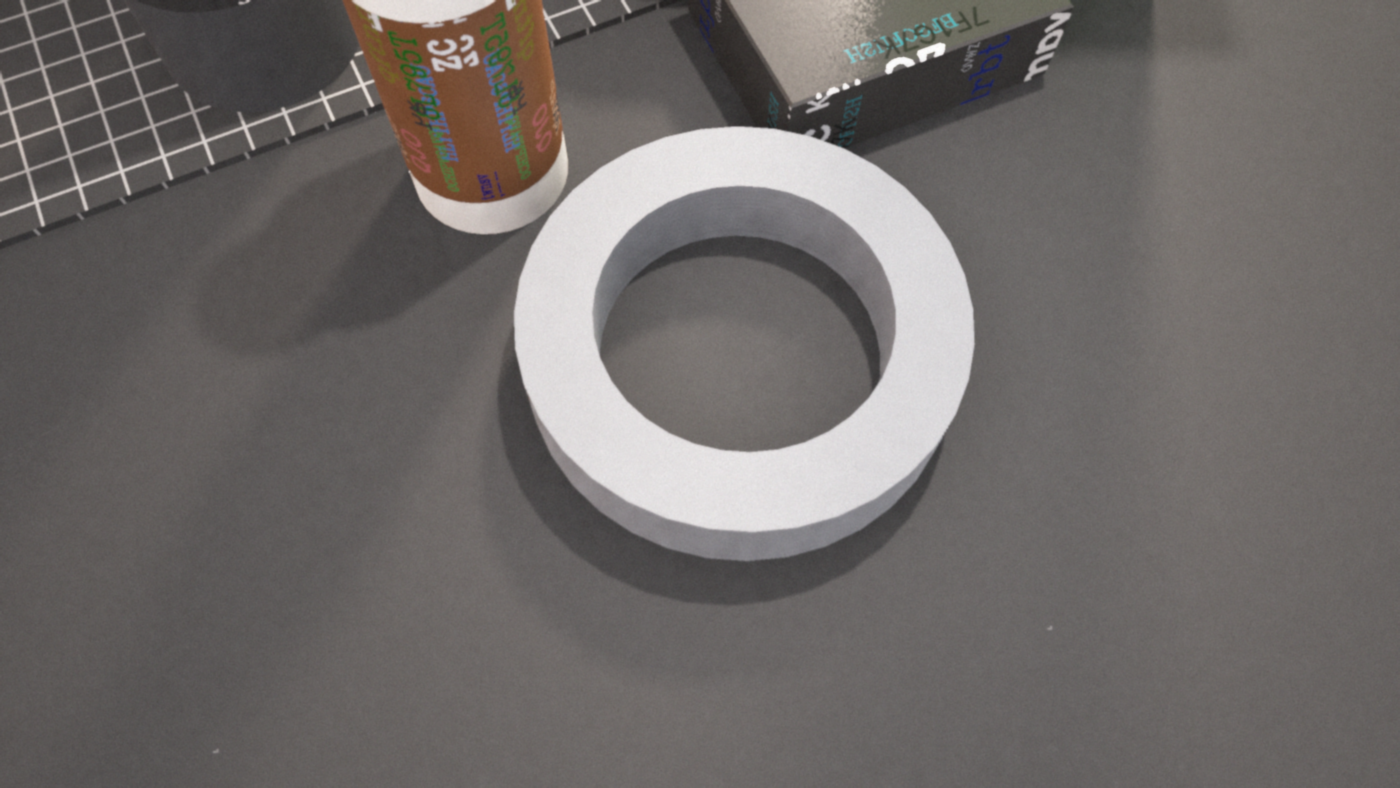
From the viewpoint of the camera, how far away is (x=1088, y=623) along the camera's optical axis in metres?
0.259

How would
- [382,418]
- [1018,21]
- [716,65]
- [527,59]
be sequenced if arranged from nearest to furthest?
[527,59], [382,418], [1018,21], [716,65]

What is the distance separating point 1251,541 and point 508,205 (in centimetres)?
21.2

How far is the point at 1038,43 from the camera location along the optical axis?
1.026 ft

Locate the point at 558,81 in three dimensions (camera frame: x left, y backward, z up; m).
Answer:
(0.043, -0.327, 0.096)

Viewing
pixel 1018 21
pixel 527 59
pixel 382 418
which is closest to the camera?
pixel 527 59

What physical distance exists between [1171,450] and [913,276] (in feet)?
0.269

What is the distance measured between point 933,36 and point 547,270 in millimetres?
127

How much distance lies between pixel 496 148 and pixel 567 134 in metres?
0.051

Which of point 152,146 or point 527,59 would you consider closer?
point 527,59

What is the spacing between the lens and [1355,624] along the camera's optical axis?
0.259m

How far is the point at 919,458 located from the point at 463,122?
13.6cm

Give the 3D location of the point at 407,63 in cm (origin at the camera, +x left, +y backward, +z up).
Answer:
(6.6, -24.2, 7.5)

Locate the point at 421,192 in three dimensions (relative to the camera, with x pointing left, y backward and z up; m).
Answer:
(0.078, -0.299, 0.056)

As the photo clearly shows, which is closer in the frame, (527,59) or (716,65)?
(527,59)

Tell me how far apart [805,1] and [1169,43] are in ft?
0.402

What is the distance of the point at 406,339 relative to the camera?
0.289 m

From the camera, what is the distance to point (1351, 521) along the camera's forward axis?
0.887 ft

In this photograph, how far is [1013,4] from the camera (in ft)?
0.995

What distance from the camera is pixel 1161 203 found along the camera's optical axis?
1.019ft

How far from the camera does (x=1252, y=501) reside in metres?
0.272

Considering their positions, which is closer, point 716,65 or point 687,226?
point 687,226

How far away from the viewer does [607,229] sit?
0.906 ft
